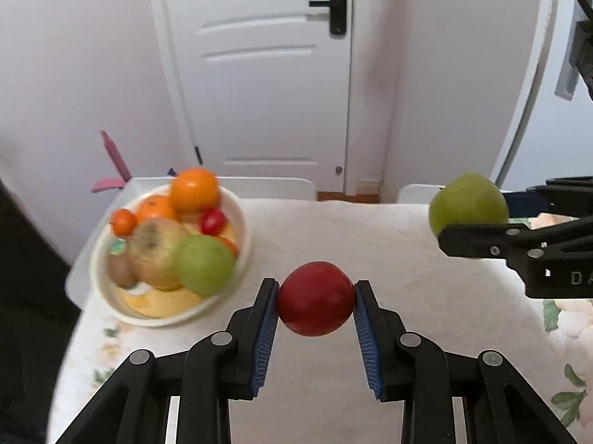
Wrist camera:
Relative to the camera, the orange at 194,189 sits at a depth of 280 millimeters.
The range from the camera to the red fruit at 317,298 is 104 millimeters.
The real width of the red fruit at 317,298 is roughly 32 millimeters.
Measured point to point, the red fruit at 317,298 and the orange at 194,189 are 229 millimeters apart.
